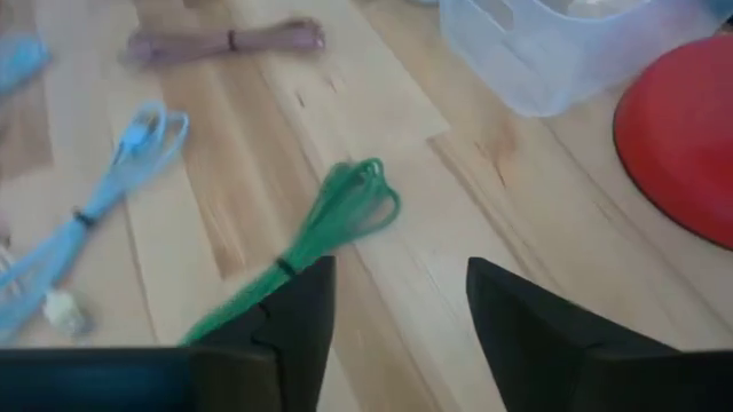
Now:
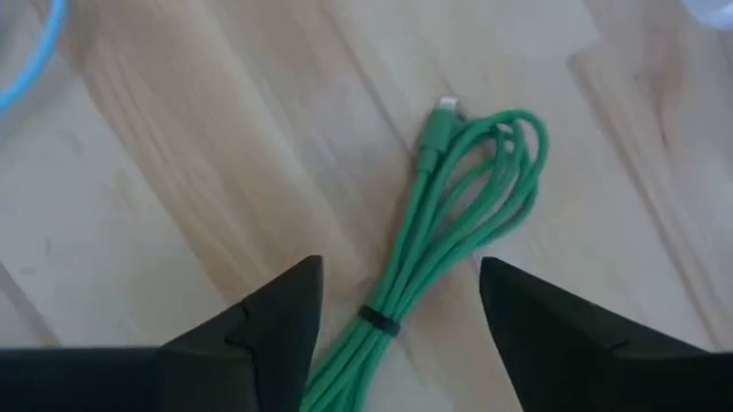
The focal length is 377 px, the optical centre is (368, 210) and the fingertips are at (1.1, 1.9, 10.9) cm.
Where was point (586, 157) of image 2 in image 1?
[439, 189]
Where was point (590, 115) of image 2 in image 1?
[442, 166]
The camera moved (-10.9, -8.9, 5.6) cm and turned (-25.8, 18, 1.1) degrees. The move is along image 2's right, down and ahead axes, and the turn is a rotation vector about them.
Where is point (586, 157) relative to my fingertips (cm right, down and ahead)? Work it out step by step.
In image 1: (439, 189)
Lens distortion: small
Corrected for the turn = (439, 189) rotated by (25.8, -18, -1.1) degrees = (317, 0)
Shift in x = 317 - 586 = -269 px
Pixels from centre = 317 - 368 = -51 px
Depth = (focal length * move right - pixels from centre * move ahead) / shift = (377 * (-10.9) - (-51) * 5.6) / (-269) = (-4109.3 - (-285.6)) / (-269) = -3823.7 / (-269) = 14.2 cm
Right of the camera = (x - centre x) * depth / focal length = (586 - 368) * 14.2 / 377 = 8.2 cm
Down from the camera = (y - centre y) * depth / focal length = (157 - 210) * 14.2 / 377 = -2.0 cm
Offset = (right, down, depth) - fingertips = (8.2, -2.0, 14.2) - (1.1, 1.9, 10.9) = (7.1, -3.9, 3.3) cm
Between the fingers? no
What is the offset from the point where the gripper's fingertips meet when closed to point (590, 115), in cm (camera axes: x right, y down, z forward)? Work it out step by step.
In image 1: (442, 166)
Lens distortion: small
Corrected for the turn = (442, 166) rotated by (25.8, -18, -1.1) degrees = (320, -30)
Shift in x = 320 - 590 = -270 px
Pixels from centre = 320 - 368 = -48 px
Depth = (focal length * move right - pixels from centre * move ahead) / shift = (377 * (-10.9) - (-48) * 5.6) / (-270) = (-4109.3 - (-268.8)) / (-270) = -3840.5 / (-270) = 14.2 cm
Right of the camera = (x - centre x) * depth / focal length = (590 - 368) * 14.2 / 377 = 8.4 cm
Down from the camera = (y - centre y) * depth / focal length = (115 - 210) * 14.2 / 377 = -3.6 cm
Offset = (right, down, depth) - fingertips = (8.4, -3.6, 14.2) - (1.1, 1.9, 10.9) = (7.3, -5.5, 3.3) cm
Between the fingers? no
